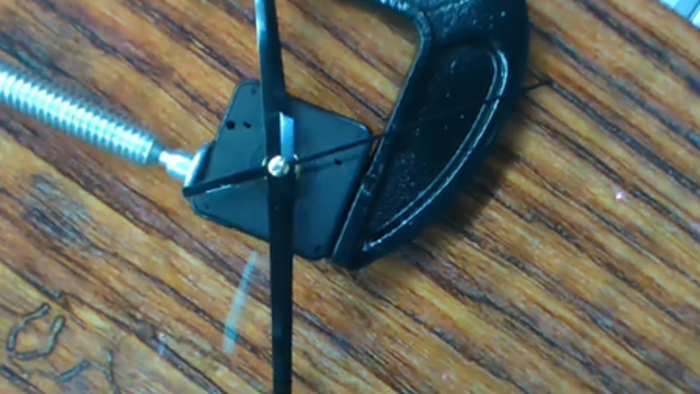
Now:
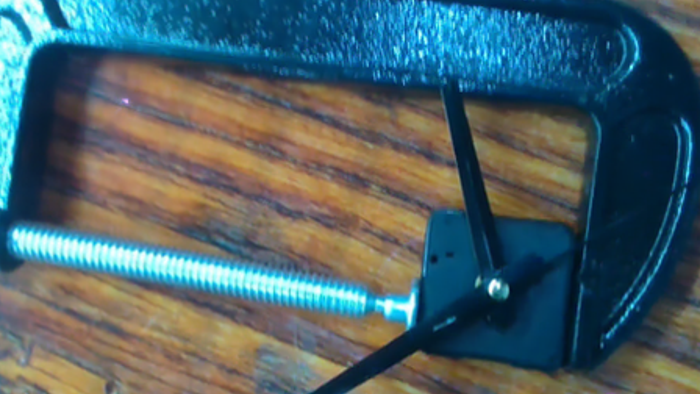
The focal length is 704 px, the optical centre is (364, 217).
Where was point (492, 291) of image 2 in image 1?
[273, 167]
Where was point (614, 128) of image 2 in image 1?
[436, 50]
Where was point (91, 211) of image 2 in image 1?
out of view
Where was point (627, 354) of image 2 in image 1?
[396, 268]
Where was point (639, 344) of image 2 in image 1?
[412, 264]
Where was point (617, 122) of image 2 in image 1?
[442, 45]
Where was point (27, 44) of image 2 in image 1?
out of view
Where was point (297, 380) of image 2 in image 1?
[68, 217]
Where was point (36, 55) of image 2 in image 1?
out of view
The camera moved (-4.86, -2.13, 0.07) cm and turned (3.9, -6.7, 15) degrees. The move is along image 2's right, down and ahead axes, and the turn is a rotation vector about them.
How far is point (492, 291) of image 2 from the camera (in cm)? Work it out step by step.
Match in image 1: (273, 167)
Lens distortion: small
With the camera's turn undone = (273, 167) rotated by (-3.9, 6.7, -15) degrees = (352, 229)
Disparity in x = 352 - 492 = -140 px
Pixels from centre = 352 - 364 = -12 px
Depth = (focal length * move right - pixels from centre * move ahead) / disparity = (704 * (-4.86) - (-12) * 0.07) / (-140) = (-3421.44 - (-0.84)) / (-140) = -3420.6 / (-140) = 24.4 cm
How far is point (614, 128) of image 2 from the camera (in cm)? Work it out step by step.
Match in image 1: (436, 50)
Lens distortion: small
With the camera's turn undone = (436, 50) rotated by (-3.9, 6.7, -15) degrees = (478, 74)
Disparity in x = 478 - 614 = -136 px
Pixels from centre = 478 - 364 = 114 px
Depth = (focal length * move right - pixels from centre * move ahead) / disparity = (704 * (-4.86) - 114 * 0.07) / (-136) = (-3421.44 - 7.98) / (-136) = -3429.42 / (-136) = 25.2 cm
